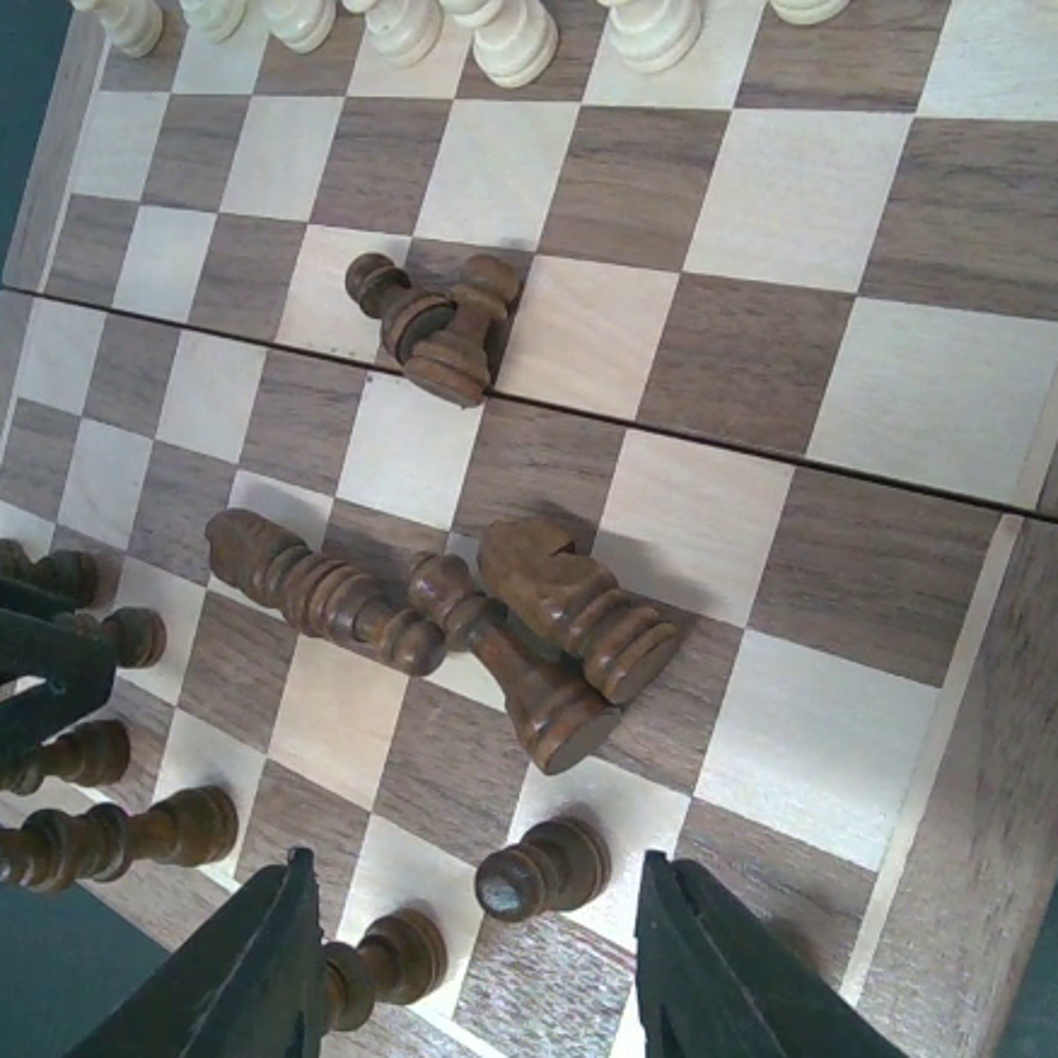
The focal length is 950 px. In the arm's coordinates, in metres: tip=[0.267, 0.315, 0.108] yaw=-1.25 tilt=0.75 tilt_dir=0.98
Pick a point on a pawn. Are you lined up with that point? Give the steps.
Pawn: pixel (554, 868)
Spot straight below the gripper: (698, 824)
Gap right in the image: about -0.020 m
Gap up in the image: about -0.007 m
Image right, in the arm's axes = (cos(yaw), sin(yaw)) = (cos(-1.25), sin(-1.25)) = (0.315, -0.949)
Image up, in the arm's axes = (-sin(yaw), cos(yaw)) = (0.949, 0.315)
Move = gap right * image right + gap up * image up = -0.020 * (0.315, -0.949) + (-0.007) * (0.949, 0.315) = (-0.013, 0.017) m
New position = tip + move = (0.267, 0.315) + (-0.013, 0.017) = (0.254, 0.332) m
Length of the move = sqrt((-0.013)^2 + 0.017^2) = 0.021 m
Lined up (within 0.02 m)? 0.021 >= 0.02, so no
